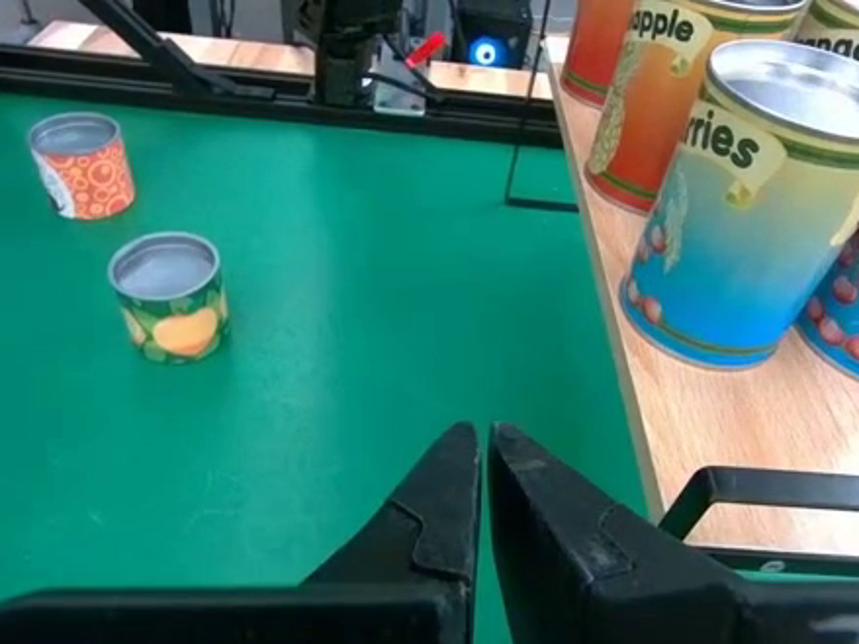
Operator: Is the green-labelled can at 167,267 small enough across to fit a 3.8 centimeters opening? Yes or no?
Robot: No.
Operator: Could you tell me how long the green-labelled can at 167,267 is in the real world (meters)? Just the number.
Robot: 0.083
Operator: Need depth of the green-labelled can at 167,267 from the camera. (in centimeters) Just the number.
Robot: 39.4
